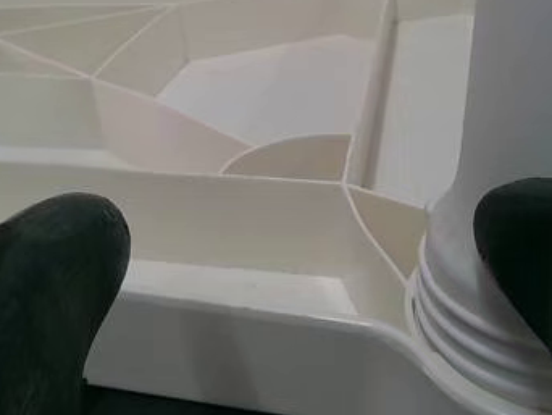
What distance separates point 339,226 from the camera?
0.146m

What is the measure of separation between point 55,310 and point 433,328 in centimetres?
6.9

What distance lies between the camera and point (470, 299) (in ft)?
0.358

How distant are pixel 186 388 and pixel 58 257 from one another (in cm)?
8.1

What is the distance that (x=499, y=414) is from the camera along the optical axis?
0.361ft

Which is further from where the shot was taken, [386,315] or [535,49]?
[386,315]

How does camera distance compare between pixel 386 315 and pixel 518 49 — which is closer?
pixel 518 49

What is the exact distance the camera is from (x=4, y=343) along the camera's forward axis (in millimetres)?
64

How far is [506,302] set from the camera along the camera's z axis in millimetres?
105

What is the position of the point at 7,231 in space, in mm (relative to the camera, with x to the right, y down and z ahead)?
(-33, 3, 79)

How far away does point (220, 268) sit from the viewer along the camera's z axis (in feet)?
0.502

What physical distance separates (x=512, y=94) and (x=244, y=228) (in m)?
0.077

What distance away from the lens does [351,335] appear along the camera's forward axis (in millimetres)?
133

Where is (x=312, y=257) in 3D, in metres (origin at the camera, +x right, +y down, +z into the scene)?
(0.008, 0.011, 0.149)

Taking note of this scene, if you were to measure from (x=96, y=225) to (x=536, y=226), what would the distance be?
0.199 feet

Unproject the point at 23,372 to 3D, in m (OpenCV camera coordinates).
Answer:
(-0.025, 0.016, 0.065)

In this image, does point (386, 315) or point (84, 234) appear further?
point (386, 315)

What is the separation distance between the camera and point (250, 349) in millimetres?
143

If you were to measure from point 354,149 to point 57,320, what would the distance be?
0.333 feet

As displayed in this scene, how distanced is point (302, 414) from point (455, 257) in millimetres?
57

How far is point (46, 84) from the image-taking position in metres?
0.206
